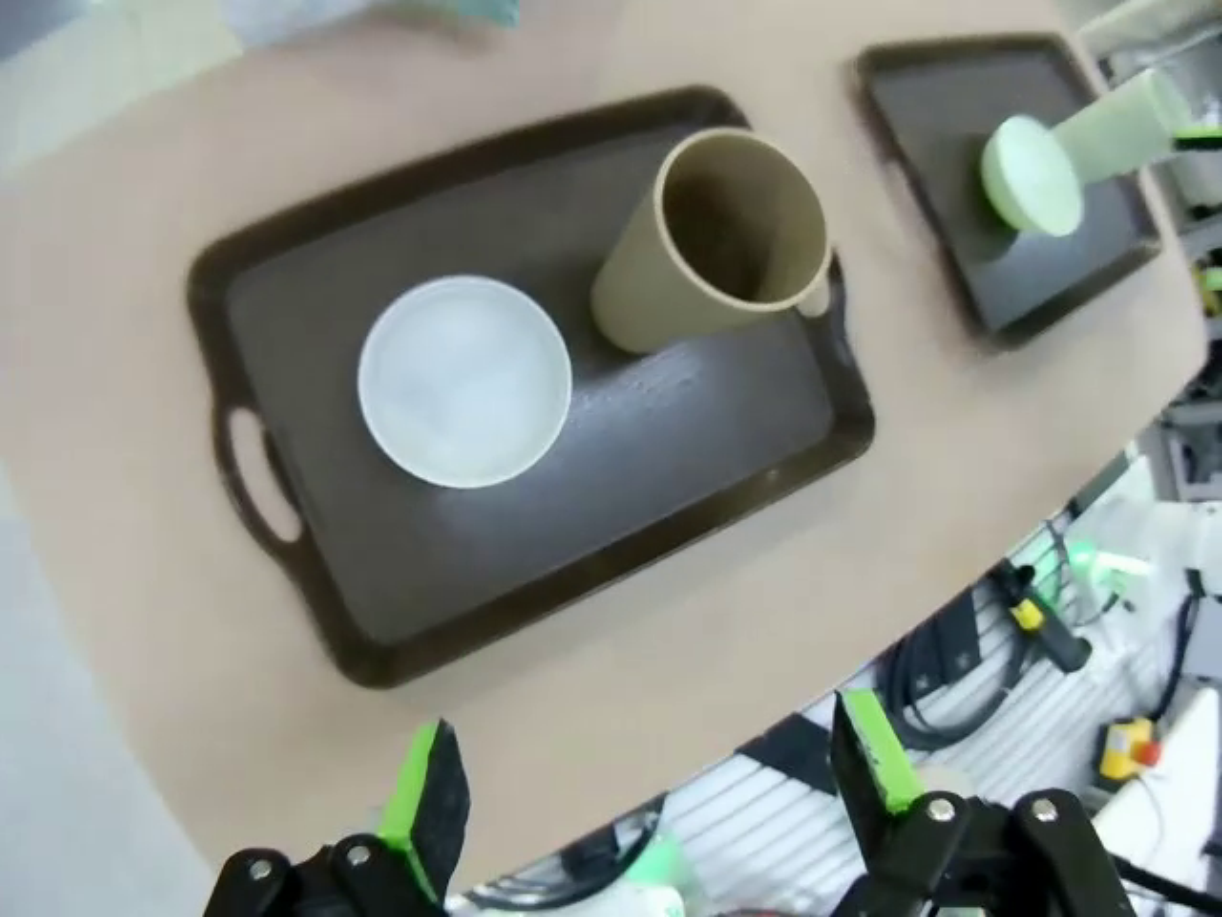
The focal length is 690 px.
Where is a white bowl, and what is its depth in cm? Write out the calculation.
Pixel: (464, 373)
Edges: (463, 276), (463, 488)
Size in the image = 488 - 276 = 212 px
Physical size ≈ 12.8 cm
Depth = focal length × physical size / size in the image = 690 × 12.8 / 212 = 41.7 cm
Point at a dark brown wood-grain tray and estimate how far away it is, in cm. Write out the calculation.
Pixel: (684, 438)
Edges: (429, 159), (625, 574)
Size in the image = √((625 - 429)² + (574 - 159)²) = 459 px
Physical size ≈ 29.7 cm
Depth = focal length × physical size / size in the image = 690 × 29.7 / 459 = 44.6 cm
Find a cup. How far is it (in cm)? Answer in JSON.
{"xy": [1121, 132], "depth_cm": 44.2}
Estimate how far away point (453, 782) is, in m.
0.12
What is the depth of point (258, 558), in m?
0.37
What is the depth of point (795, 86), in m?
0.52
